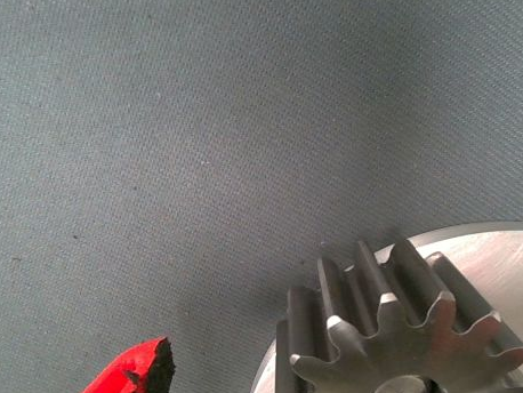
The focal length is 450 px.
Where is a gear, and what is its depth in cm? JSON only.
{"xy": [353, 342], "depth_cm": 7.7}
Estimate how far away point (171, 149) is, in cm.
10.4
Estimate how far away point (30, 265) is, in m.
0.112
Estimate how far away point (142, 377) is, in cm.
8.0
